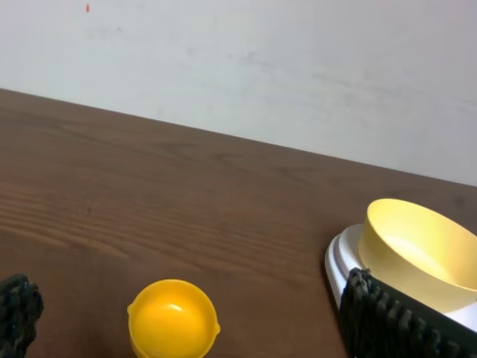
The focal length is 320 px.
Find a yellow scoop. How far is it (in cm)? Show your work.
Position in the image: (174, 327)
Edge pixels: (129, 318), (216, 318)
Size in the image = 216 − 129 = 87 px
Physical size ≈ 6.4 cm
Distance = focal length × physical size / size in the image = 320 × 6.4 / 87 = 23.5 cm
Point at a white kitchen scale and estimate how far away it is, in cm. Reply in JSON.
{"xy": [470, 316], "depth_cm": 28.8}
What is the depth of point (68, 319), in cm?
25.0
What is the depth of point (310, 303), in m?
0.311
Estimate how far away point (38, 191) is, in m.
0.370
